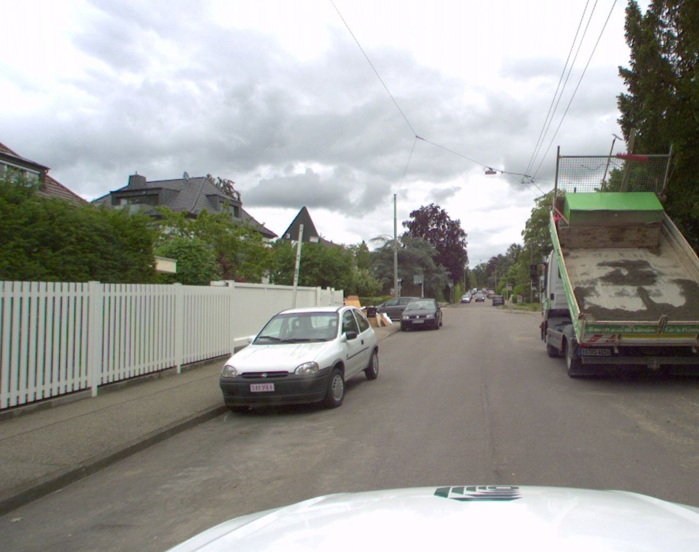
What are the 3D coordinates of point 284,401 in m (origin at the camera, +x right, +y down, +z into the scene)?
(-0.76, 1.64, 7.20)

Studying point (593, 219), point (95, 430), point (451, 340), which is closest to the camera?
point (95, 430)

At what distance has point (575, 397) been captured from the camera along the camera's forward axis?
6887 millimetres

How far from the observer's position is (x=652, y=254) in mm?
9233

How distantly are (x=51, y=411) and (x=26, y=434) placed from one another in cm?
115

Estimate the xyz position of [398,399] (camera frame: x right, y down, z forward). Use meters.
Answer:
(0.81, 1.81, 7.68)

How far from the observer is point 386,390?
28.1ft

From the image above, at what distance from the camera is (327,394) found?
7411 millimetres

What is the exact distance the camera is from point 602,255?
373 inches

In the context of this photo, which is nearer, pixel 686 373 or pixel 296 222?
pixel 686 373

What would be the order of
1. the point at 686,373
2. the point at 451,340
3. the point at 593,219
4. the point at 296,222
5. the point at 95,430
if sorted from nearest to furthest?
the point at 95,430, the point at 686,373, the point at 593,219, the point at 296,222, the point at 451,340

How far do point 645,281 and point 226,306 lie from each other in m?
9.10

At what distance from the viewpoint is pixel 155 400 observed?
8.34 metres

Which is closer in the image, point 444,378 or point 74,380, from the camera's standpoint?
point 74,380

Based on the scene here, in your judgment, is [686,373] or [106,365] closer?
[686,373]

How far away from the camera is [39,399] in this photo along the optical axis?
7799 millimetres

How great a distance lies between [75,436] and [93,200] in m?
5.41

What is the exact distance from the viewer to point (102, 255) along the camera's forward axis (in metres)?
9.85

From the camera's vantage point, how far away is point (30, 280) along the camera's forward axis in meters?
8.43

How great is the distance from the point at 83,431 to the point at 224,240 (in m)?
18.8

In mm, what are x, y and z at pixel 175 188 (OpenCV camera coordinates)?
(-14231, -7532, 50501)

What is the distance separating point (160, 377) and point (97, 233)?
2629mm

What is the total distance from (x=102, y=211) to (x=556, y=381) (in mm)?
8412
